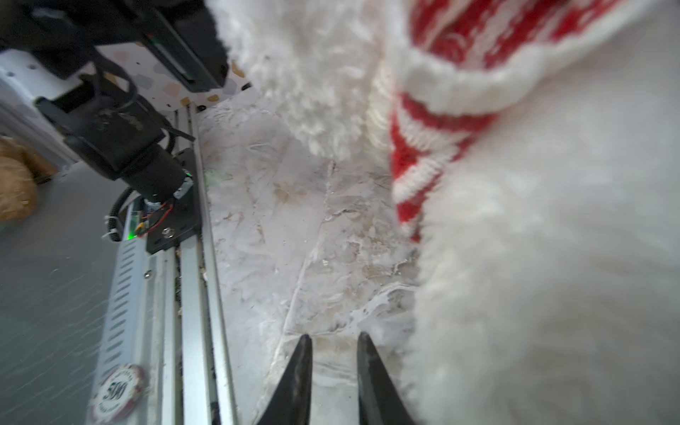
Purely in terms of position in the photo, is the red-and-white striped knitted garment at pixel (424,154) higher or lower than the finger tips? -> The red-and-white striped knitted garment at pixel (424,154) is higher in the photo.
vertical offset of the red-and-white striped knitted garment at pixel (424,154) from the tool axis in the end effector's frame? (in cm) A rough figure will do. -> Move the gripper 7 cm up.
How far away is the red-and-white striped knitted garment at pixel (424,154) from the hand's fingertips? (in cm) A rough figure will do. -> My estimate: 8 cm.
